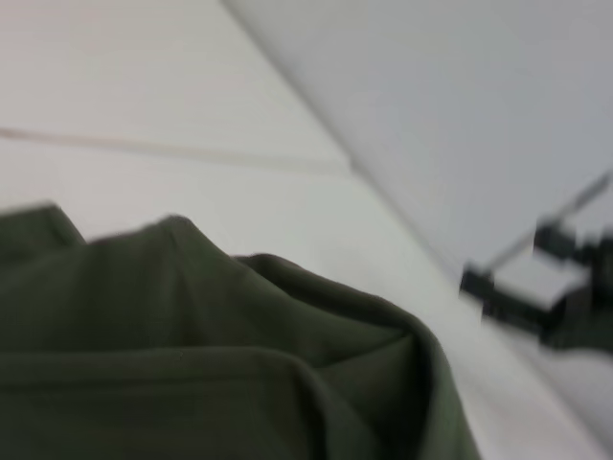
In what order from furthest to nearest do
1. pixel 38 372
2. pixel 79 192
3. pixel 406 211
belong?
pixel 406 211
pixel 79 192
pixel 38 372

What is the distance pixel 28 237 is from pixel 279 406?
0.487 ft

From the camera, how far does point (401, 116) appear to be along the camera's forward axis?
71.1cm

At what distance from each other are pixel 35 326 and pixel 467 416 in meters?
0.33

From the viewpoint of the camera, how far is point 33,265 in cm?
27.2

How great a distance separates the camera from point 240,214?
436 mm

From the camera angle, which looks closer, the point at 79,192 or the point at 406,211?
the point at 79,192

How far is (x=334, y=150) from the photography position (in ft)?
2.23

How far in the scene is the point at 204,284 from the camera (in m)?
0.34

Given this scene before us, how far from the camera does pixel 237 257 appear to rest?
1.265 ft

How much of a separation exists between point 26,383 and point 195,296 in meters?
0.11

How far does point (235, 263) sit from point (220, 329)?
51 mm

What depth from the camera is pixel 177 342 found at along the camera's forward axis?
296mm

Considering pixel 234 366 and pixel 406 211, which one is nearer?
pixel 234 366

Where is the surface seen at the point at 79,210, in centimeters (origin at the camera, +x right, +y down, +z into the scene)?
(-12.1, -1.3, 32.2)

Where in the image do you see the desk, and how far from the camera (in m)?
(145,96), 0.462 m

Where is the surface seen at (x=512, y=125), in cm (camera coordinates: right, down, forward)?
(23.4, -11.9, 64.6)

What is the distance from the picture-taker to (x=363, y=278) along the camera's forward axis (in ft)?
1.64
